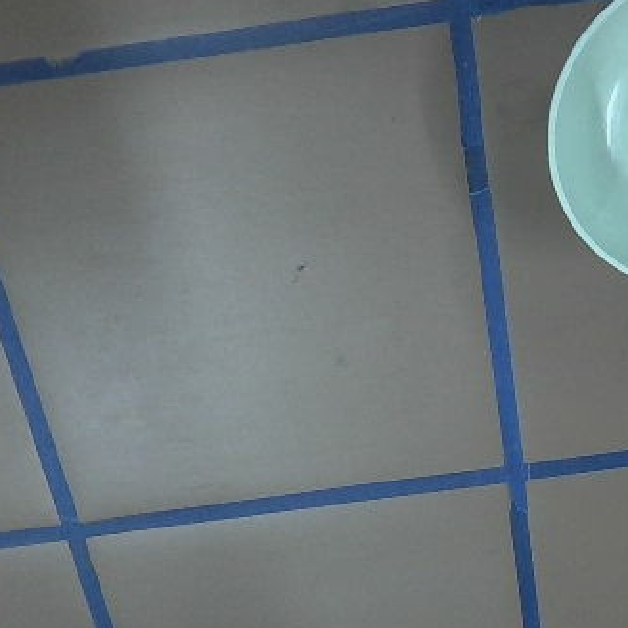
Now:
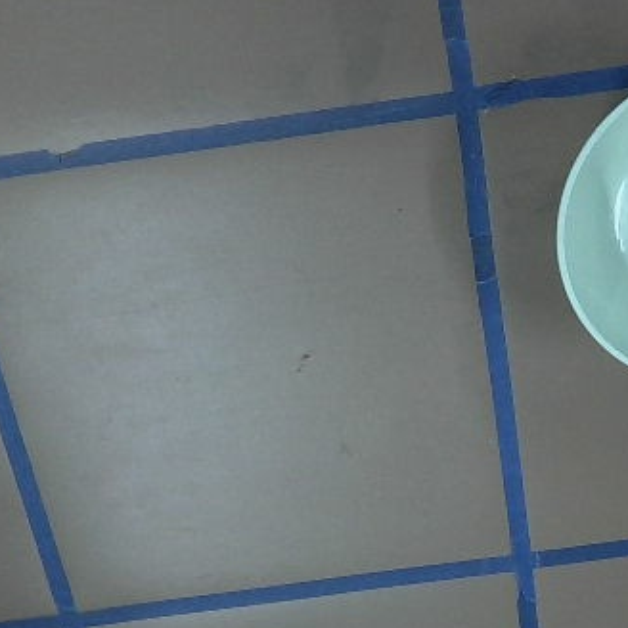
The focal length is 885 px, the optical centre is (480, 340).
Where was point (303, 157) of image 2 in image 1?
[297, 65]
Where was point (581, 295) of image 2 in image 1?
[573, 202]
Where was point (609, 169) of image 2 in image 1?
[600, 75]
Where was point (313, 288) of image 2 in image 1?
[308, 198]
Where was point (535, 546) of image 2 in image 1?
[527, 458]
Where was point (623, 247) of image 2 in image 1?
[614, 156]
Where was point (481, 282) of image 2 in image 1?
[474, 192]
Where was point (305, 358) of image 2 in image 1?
[301, 269]
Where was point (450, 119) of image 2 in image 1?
[443, 27]
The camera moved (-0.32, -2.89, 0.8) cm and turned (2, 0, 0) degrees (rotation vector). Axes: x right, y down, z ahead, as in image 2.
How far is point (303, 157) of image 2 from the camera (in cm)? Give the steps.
In image 1: (297, 65)
Lens distortion: small
Without the rotation = (297, 65) rotated by (-2, 0, 0) degrees = (299, 99)
Shift in y = 99 - 157 = -58 px
Pixels from centre = 99 - 340 = -241 px
Depth = (focal length * move down - pixels from centre * move ahead) / shift = (885 * (-2.89) - (-241) * 0.8) / (-58) = (-2557.65 - (-192.8)) / (-58) = -2364.85 / (-58) = 40.8 cm
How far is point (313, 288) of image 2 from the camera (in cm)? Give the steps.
In image 1: (308, 198)
Lens distortion: small
Without the rotation = (308, 198) rotated by (-2, 0, 0) degrees = (309, 230)
Shift in y = 230 - 288 = -58 px
Pixels from centre = 230 - 340 = -110 px
Depth = (focal length * move down - pixels from centre * move ahead) / shift = (885 * (-2.89) - (-110) * 0.8) / (-58) = (-2557.65 - (-88)) / (-58) = -2469.65 / (-58) = 42.6 cm
